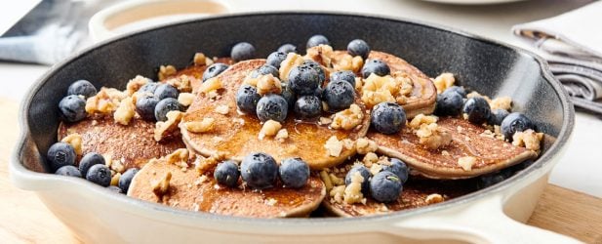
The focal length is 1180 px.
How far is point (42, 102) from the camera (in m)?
0.613
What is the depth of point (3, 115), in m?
0.701
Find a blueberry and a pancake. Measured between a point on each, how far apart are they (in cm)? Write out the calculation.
Blueberry: at (259, 170), depth ≈ 52.7 cm
Pancake: at (223, 194), depth ≈ 53.6 cm
Gap in the image plane ≈ 2.0 cm
Depth gap = 53.6 - 52.7 = 0.9 cm
Distance = √(gap in the image plane² + depth gap²) = √(2.0² + 0.9²) = 2.2 cm
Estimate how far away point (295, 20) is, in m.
0.714
